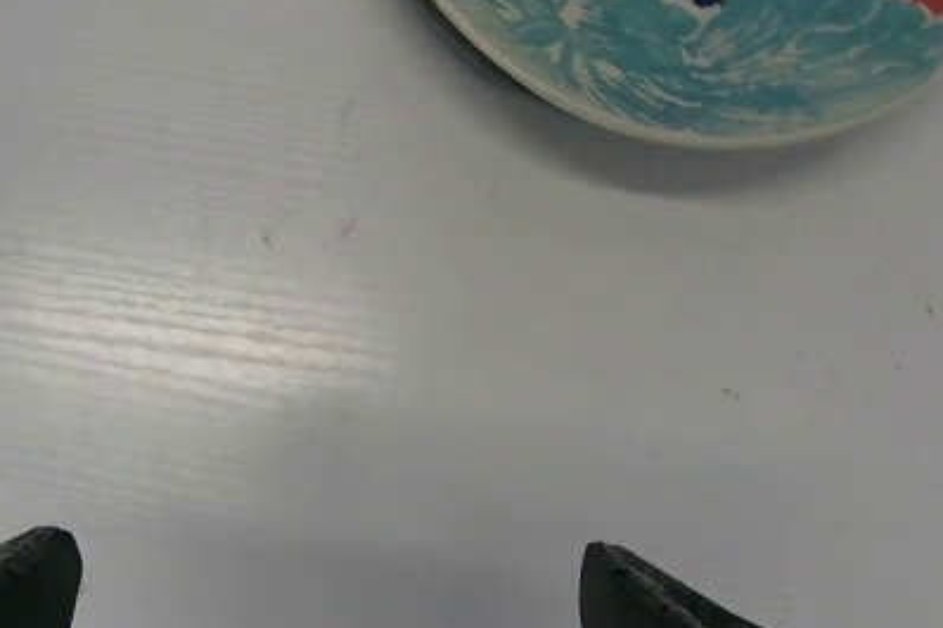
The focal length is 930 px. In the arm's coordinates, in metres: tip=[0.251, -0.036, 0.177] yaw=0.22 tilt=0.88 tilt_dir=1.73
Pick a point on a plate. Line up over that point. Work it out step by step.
Plate: at (721, 13)
Spot straight below the gripper: (306, 502)
Offset right in the image ≈ 0.123 m
Offset up in the image ≈ 0.150 m
Image right, in the arm's axes = (cos(yaw), sin(yaw)) = (cos(0.22), sin(0.22)) = (0.976, 0.218)
Image up, in the arm's axes = (-sin(yaw), cos(yaw)) = (-0.218, 0.976)
Move = offset right × image right + offset up × image up = 0.123 × (0.976, 0.218) + 0.150 × (-0.218, 0.976) = (0.087, 0.173) m
Goal = tip + move = (0.251, -0.036) + (0.087, 0.173) = (0.338, 0.137) m
Length of the move = √(0.087² + 0.173²) = 0.194 m
Already lined up (within 0.02 m)? 0.194 ≥ 0.02, so no
